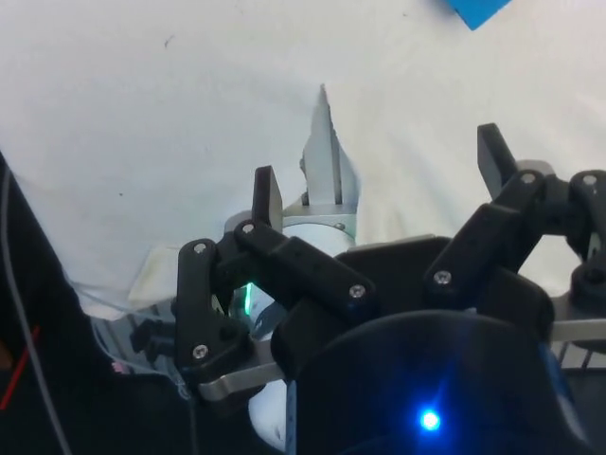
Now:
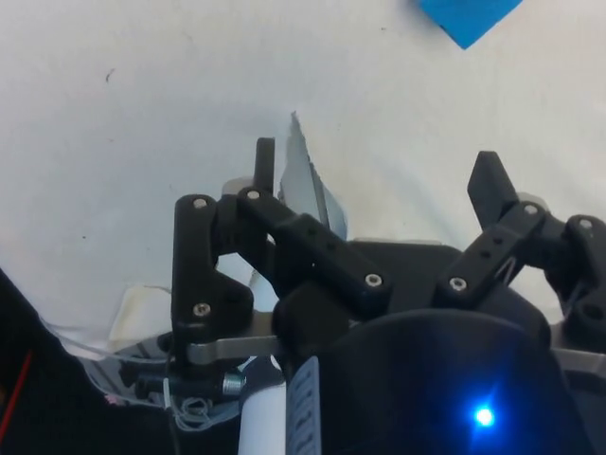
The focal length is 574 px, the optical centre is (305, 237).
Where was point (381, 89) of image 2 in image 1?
[399, 68]
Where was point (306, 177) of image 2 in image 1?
[326, 147]
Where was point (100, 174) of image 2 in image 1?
[145, 133]
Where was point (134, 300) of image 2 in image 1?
[157, 260]
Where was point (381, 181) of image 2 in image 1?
[391, 154]
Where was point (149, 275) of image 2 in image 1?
[173, 236]
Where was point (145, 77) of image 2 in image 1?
[198, 44]
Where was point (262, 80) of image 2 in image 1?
[299, 53]
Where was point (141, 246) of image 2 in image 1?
[171, 207]
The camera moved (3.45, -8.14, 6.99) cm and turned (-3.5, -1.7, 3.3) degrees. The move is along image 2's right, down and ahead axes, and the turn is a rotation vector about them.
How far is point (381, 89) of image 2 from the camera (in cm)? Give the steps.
Match in image 1: (399, 68)
Lens distortion: small
Corrected for the turn = (399, 68) rotated by (3.5, 1.7, -3.3) degrees = (408, 22)
Shift in y = 22 - 89 = -67 px
Pixels from centre = 22 - 237 = -215 px
Depth = (focal length * move down - pixels from centre * move ahead) / shift = (574 * (-8.14) - (-215) * 6.99) / (-67) = (-4672.36 - (-1502.85)) / (-67) = -3169.51 / (-67) = 47.3 cm
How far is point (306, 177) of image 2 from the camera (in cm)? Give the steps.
Match in image 1: (326, 147)
Lens distortion: small
Corrected for the turn = (326, 147) rotated by (3.5, 1.7, -3.3) degrees = (337, 109)
Shift in y = 109 - 177 = -68 px
Pixels from centre = 109 - 237 = -128 px
Depth = (focal length * move down - pixels from centre * move ahead) / shift = (574 * (-8.14) - (-128) * 6.99) / (-68) = (-4672.36 - (-894.72)) / (-68) = -3777.64 / (-68) = 55.6 cm
